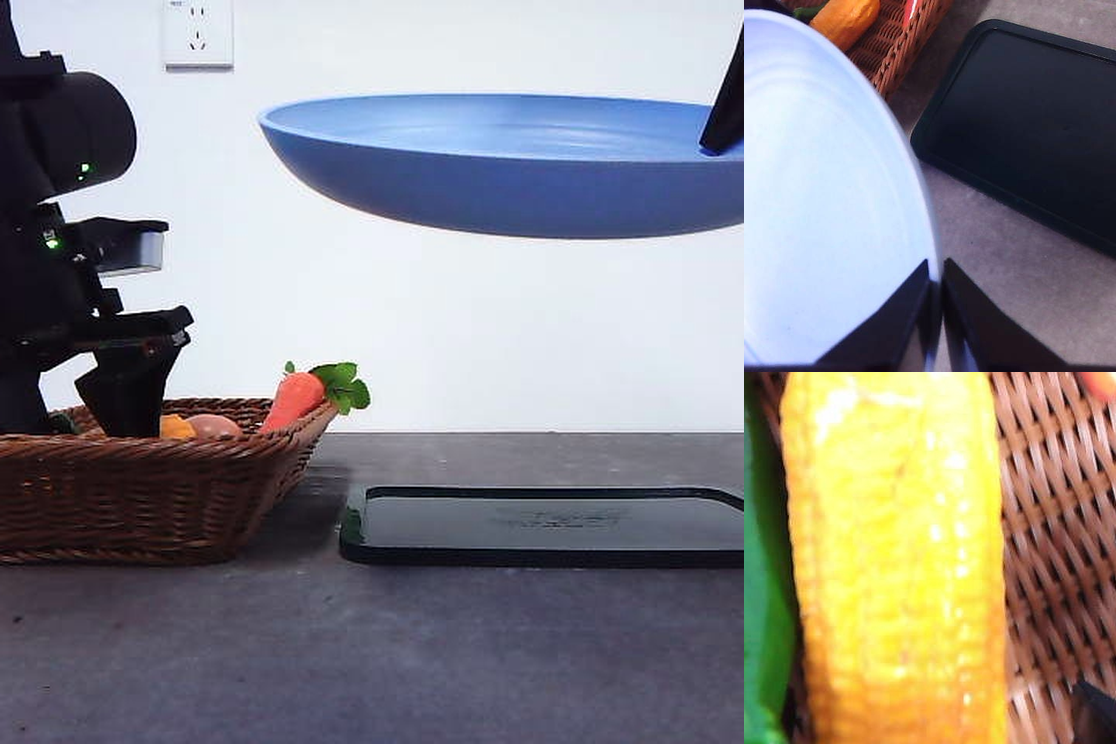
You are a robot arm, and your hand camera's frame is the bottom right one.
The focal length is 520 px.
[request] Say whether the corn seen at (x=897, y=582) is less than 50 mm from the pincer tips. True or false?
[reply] True
